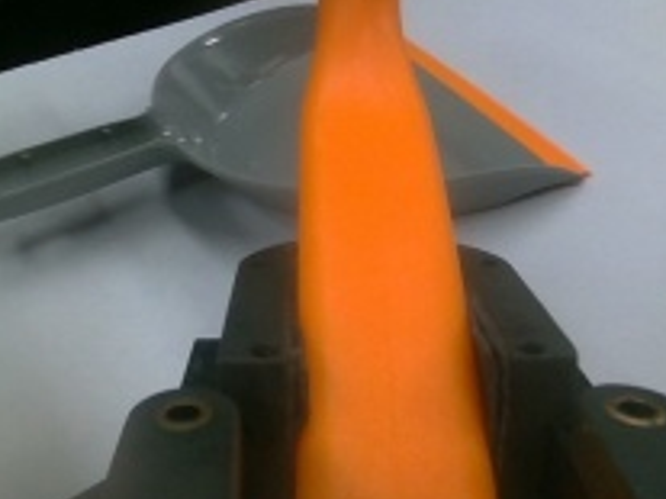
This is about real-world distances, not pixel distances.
(1) Next, the distance between the spot at (107,146) and the spot at (384,130).
Solution: My estimate is 22.0 centimeters.
(2) depth of the spot at (384,130)
Solution: The spot at (384,130) sits about 9.0 centimeters away.
(3) For this photo, is the spot at (146,91) or the spot at (220,375) closer to the camera?
Solution: The nearer one is the spot at (220,375).
(4) Estimate the distance that separates the spot at (371,378) and the spot at (249,365).
Solution: 1.4 centimeters or so.
